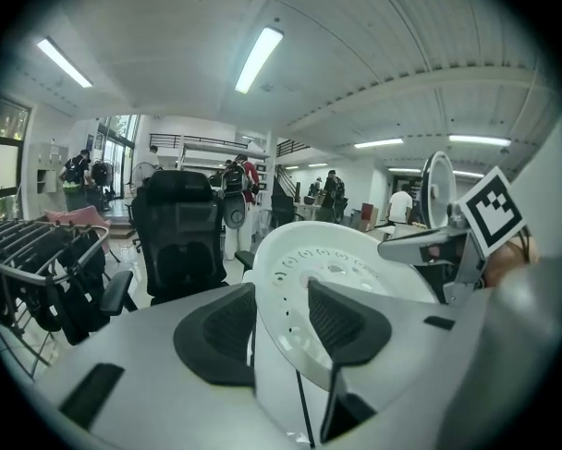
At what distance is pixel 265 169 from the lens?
314.3 cm

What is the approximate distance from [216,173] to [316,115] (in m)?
2.430

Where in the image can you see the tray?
(345,272)

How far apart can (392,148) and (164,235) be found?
5423mm

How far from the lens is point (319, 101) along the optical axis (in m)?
2.026

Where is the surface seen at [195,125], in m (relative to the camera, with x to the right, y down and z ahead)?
(-4.327, -4.965, 5.365)

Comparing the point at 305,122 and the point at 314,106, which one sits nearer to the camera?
the point at 314,106

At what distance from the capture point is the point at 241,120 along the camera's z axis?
278.2 cm

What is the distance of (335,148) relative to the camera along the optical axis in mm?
4322

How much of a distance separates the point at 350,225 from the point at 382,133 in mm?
3313

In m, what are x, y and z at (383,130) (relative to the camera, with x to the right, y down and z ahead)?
(2.506, -2.275, 2.509)

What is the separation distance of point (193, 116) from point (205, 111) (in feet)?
0.968

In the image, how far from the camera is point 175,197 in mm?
626

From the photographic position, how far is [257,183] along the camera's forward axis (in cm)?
173.9

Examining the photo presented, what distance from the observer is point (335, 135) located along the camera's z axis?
134.34 inches

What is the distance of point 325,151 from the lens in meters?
4.273

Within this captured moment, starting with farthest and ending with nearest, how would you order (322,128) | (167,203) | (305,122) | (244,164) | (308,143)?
(308,143) → (322,128) → (305,122) → (244,164) → (167,203)

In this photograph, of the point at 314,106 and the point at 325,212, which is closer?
the point at 314,106
